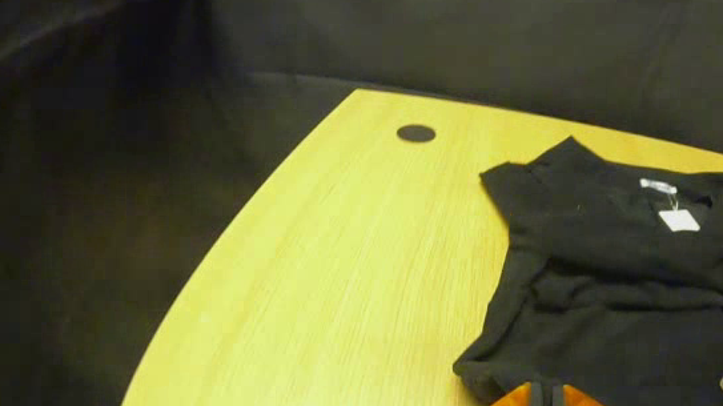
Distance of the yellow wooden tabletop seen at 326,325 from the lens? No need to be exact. I'd say 32 cm.
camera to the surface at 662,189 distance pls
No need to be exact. I'd estimate 43 cm.
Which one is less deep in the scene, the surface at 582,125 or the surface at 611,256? Closer: the surface at 611,256
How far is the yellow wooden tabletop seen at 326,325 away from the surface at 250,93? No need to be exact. The distance is about 68 cm.
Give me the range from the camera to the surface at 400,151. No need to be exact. The depth is 55 cm.
